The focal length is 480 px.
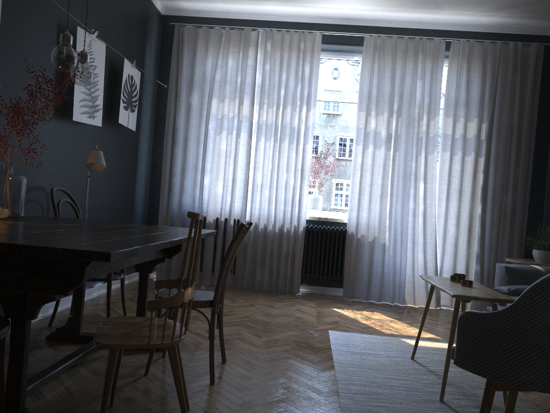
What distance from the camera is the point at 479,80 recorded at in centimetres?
493

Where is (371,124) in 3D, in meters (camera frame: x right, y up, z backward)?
(1.01, 0.94, -5.00)

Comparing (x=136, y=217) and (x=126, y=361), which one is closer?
(x=126, y=361)

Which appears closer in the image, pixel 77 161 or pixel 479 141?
pixel 77 161

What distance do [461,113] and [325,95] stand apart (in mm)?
1473

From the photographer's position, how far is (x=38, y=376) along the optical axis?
6.96ft

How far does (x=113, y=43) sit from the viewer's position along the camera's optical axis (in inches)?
164

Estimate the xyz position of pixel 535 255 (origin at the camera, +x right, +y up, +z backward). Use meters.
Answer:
(2.27, -0.36, -4.14)

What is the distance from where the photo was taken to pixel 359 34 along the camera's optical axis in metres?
4.99

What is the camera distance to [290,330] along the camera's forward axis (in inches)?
138

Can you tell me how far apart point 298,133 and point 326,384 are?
121 inches

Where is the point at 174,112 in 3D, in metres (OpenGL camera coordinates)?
(-1.09, 1.10, -5.15)

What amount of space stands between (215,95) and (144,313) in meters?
2.99

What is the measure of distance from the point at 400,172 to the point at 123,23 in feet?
10.0

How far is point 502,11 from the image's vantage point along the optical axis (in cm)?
468

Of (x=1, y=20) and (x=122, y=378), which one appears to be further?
(x=1, y=20)

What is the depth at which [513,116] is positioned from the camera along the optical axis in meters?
4.88

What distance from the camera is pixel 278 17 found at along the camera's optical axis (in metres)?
5.22

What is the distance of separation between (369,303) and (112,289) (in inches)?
99.7

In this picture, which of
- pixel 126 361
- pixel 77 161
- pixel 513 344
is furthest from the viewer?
pixel 77 161

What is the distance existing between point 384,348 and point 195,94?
3334mm

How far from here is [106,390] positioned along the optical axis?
172cm

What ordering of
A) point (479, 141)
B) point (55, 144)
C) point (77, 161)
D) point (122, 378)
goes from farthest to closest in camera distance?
point (479, 141)
point (77, 161)
point (55, 144)
point (122, 378)
